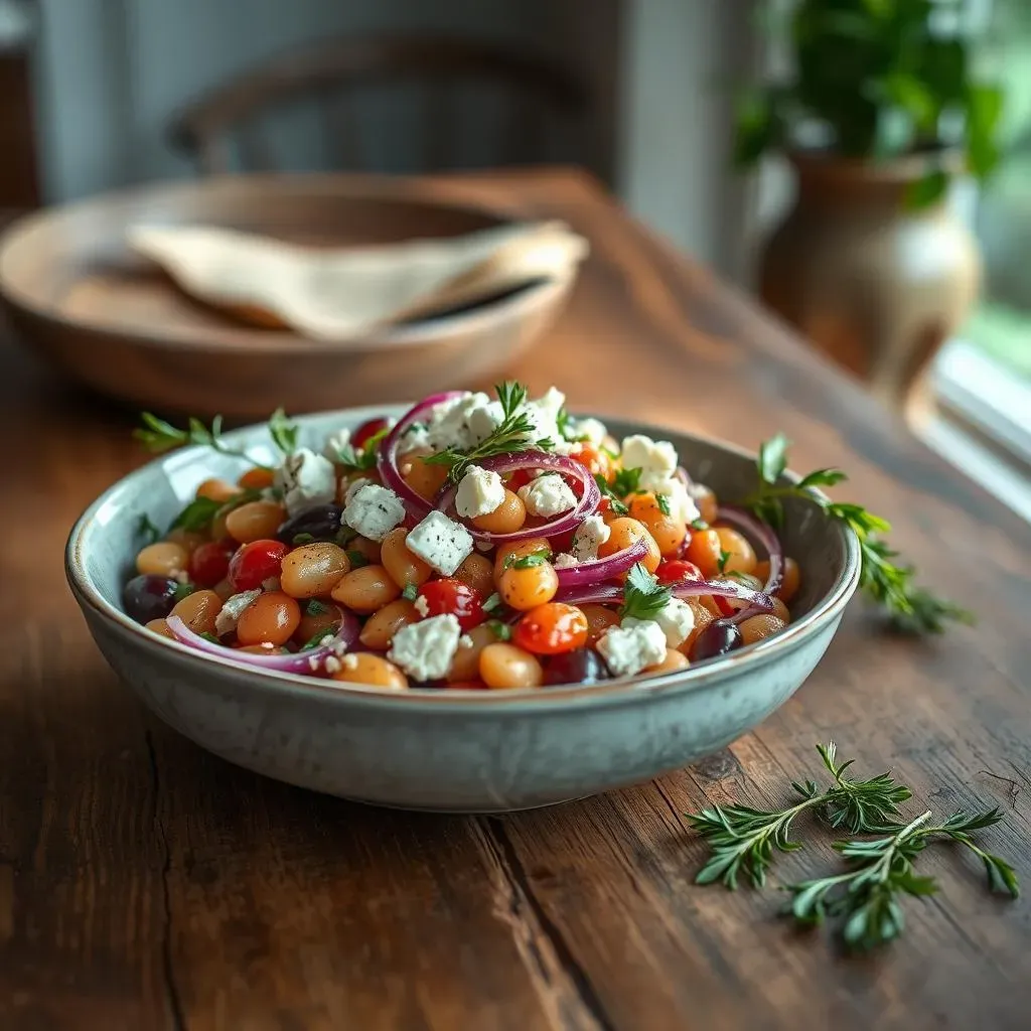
Find the distance between the fresh herb garnish at (891, 878) and the camera. No need to be exact. Estimated at 56 cm.
Which is closer: the gray ceramic bowl at (449, 724), the beige linen napkin at (355, 274)? The gray ceramic bowl is nearer.
The beige linen napkin at (355, 274) — real length? No need to be exact. My estimate is 20 cm.
narrower than 7 cm, the brass vase? No
closer to camera: the rosemary sprig at (772, 828) or the brass vase? That would be the rosemary sprig.
